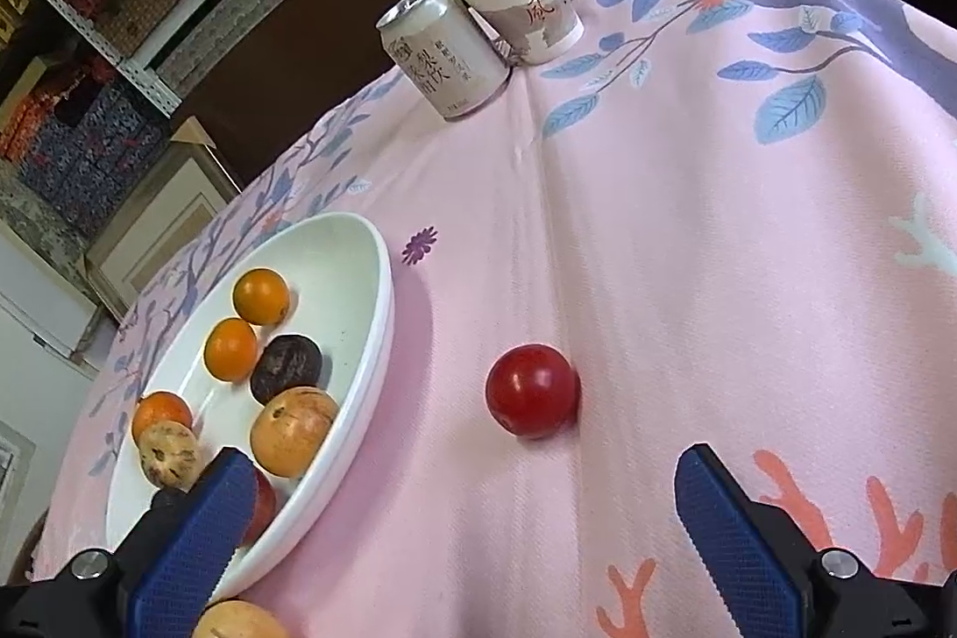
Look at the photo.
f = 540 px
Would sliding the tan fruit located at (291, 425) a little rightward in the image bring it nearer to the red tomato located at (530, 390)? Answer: yes
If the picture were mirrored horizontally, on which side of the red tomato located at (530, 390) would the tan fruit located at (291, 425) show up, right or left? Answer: right
